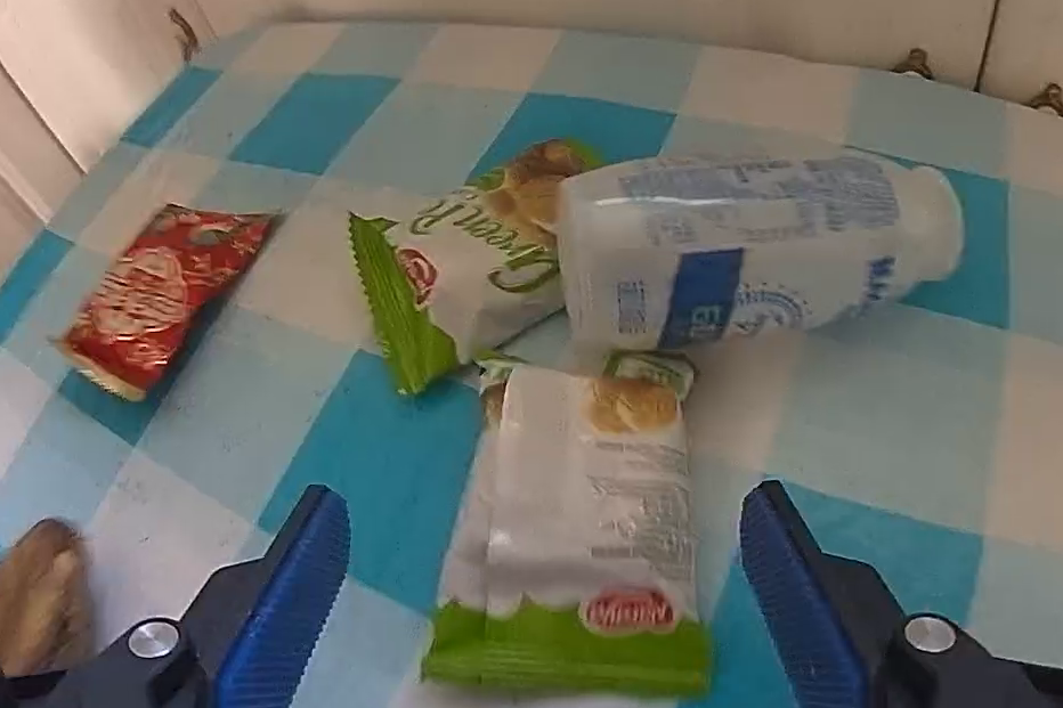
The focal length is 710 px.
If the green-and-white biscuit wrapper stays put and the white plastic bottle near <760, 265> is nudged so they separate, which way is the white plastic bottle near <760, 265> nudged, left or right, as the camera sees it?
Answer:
right
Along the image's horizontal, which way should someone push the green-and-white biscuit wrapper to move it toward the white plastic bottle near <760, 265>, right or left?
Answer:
right
